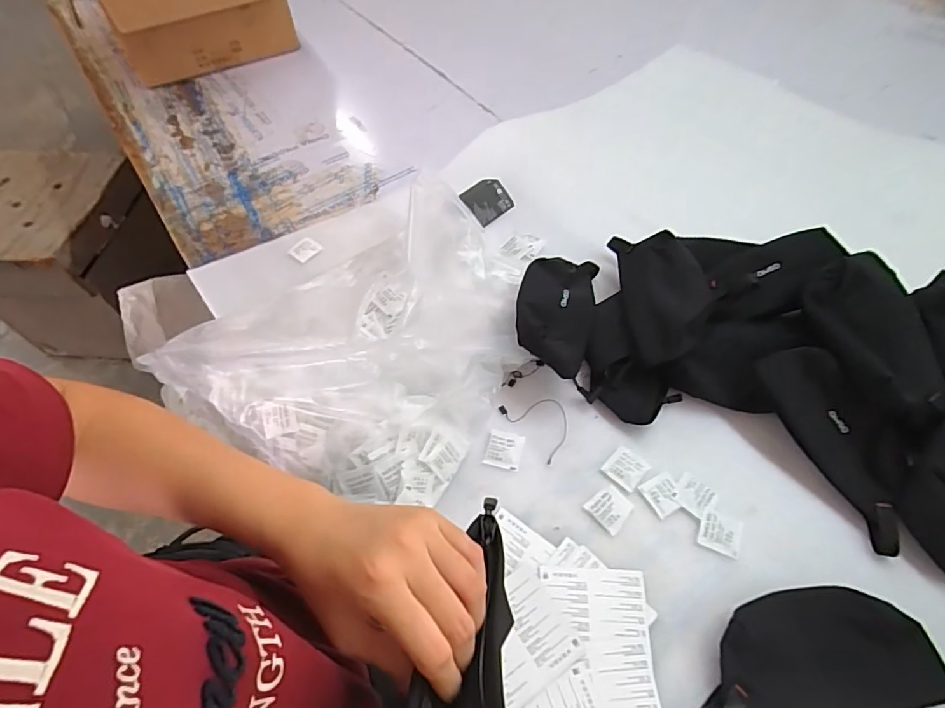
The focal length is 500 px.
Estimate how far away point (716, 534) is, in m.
0.522
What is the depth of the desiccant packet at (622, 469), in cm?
56.1
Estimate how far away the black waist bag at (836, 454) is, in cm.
53.4
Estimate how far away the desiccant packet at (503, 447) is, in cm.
57.5
